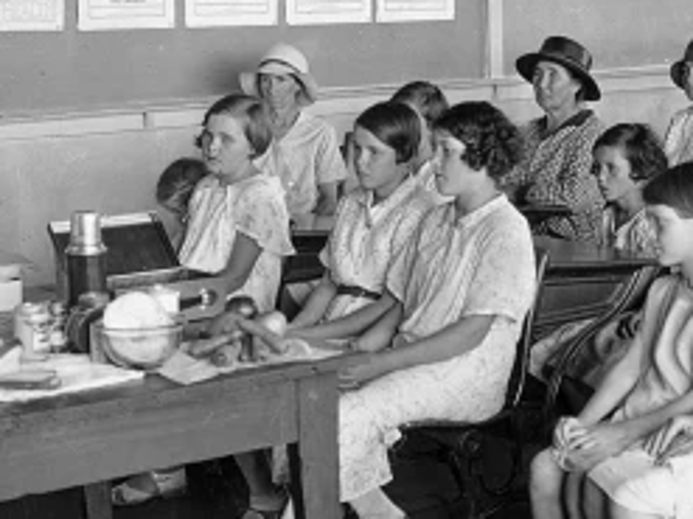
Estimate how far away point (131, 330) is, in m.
3.609
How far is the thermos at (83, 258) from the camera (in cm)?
404.3
